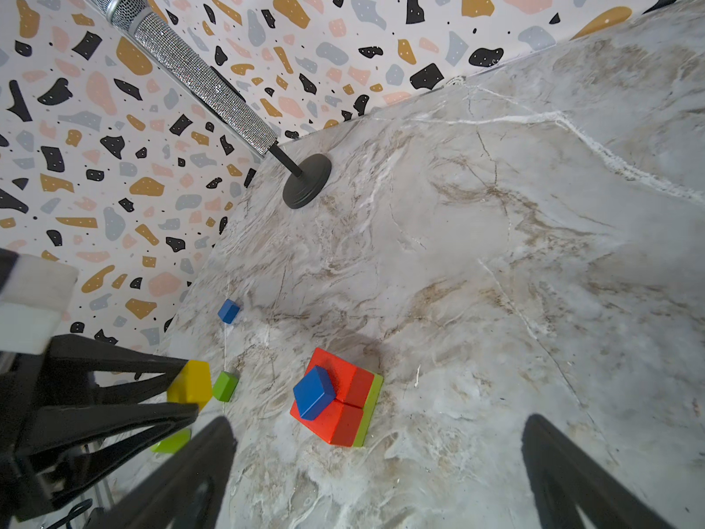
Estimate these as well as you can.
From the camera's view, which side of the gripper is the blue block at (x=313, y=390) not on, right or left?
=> right
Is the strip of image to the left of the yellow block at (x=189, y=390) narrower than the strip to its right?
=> yes
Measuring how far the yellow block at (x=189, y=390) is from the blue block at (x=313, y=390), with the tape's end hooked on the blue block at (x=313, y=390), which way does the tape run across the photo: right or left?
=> left
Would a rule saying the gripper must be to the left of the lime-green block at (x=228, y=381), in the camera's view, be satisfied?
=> no
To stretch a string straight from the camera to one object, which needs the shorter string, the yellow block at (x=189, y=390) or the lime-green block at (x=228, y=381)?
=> the yellow block
